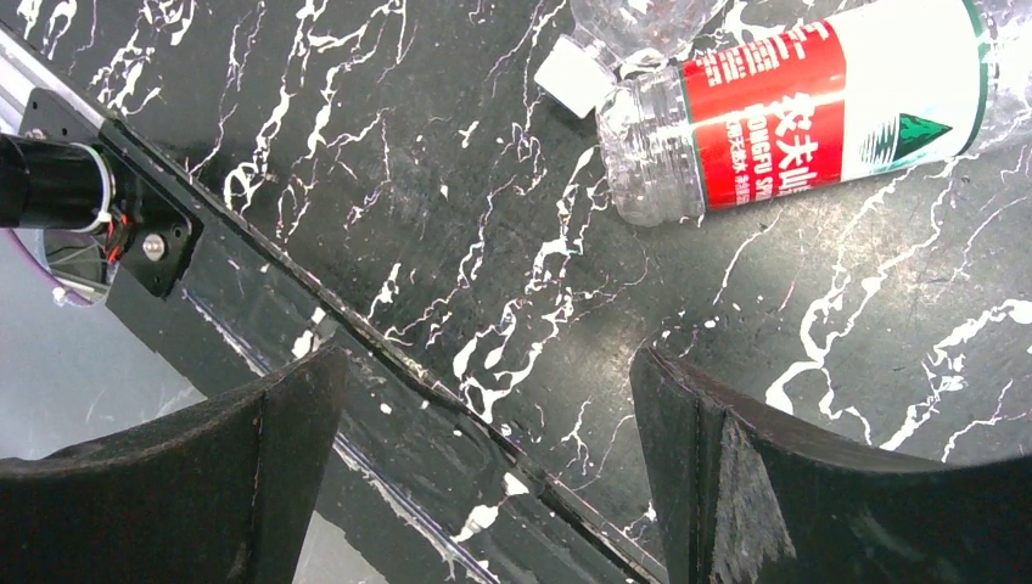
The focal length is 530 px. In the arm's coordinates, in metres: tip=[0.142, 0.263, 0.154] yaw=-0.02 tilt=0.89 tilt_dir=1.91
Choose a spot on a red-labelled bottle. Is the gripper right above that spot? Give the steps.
Red-labelled bottle: at (828, 104)
Spot straight below the gripper: (599, 315)
Gap right in the image ≈ 0.094 m
Gap up in the image ≈ 0.082 m
Image right, in the arm's axes = (cos(yaw), sin(yaw)) = (cos(-0.02), sin(-0.02)) = (1.000, -0.020)
Image up, in the arm's axes = (-sin(yaw), cos(yaw)) = (0.020, 1.000)
Move = gap right × image right + gap up × image up = 0.094 × (1.000, -0.020) + 0.082 × (0.020, 1.000) = (0.096, 0.080) m
New position = tip + move = (0.142, 0.263) + (0.096, 0.080) = (0.238, 0.343) m
Distance to move = √(0.096² + 0.080²) = 0.125 m
Lined up (within 0.02 m)? 0.125 ≥ 0.02, so no
